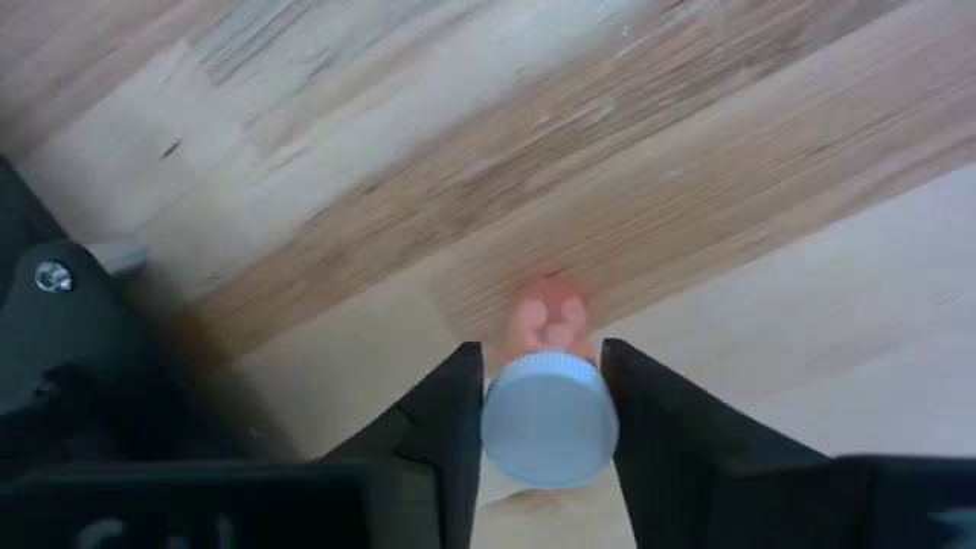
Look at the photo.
Give me the width of the pale round cap, please. A rough figure will do. Approximately 1 in.
What's the camera's distance to the pale round cap? A rough figure will do. Approximately 3 in.
